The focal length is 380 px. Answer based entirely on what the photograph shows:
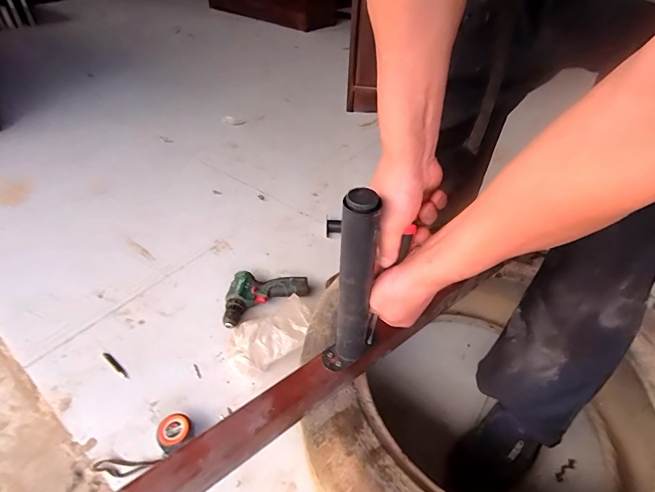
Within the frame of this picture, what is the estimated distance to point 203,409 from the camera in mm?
740

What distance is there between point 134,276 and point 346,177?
778 millimetres

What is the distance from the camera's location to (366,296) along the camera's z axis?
42.9 centimetres

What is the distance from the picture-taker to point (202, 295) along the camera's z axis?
0.95 m

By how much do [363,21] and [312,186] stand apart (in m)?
0.80

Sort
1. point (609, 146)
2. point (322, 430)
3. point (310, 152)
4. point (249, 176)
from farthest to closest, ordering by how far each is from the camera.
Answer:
point (310, 152) → point (249, 176) → point (322, 430) → point (609, 146)

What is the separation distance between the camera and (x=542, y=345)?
0.50 metres

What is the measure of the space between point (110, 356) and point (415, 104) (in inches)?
32.15

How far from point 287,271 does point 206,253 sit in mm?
238

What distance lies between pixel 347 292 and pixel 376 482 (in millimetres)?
228

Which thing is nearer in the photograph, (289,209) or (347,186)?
(289,209)

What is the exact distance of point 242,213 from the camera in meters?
1.20

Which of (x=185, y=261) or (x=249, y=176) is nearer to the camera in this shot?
(x=185, y=261)

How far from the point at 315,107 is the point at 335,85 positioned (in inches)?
15.15

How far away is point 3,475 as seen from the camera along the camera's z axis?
2.437ft

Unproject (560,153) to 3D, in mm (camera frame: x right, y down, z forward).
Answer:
(163, -65, 266)

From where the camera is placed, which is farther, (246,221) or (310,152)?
(310,152)

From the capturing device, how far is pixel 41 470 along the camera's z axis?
2.438 feet

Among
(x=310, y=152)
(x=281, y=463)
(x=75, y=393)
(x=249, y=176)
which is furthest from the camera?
(x=310, y=152)

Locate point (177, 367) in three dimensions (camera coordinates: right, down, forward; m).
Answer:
(-0.320, 0.259, 0.807)

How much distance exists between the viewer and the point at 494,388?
607mm

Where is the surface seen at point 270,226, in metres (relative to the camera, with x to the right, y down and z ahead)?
(-0.174, -0.059, 1.159)

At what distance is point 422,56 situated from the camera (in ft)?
1.07
